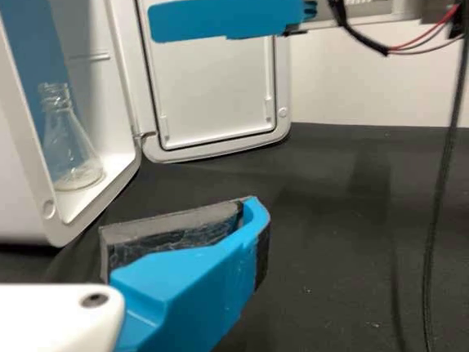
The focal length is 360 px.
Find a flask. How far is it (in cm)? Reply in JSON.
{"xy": [69, 142], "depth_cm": 50.1}
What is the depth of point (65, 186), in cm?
50.7
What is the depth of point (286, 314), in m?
0.298
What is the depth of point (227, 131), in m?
0.630
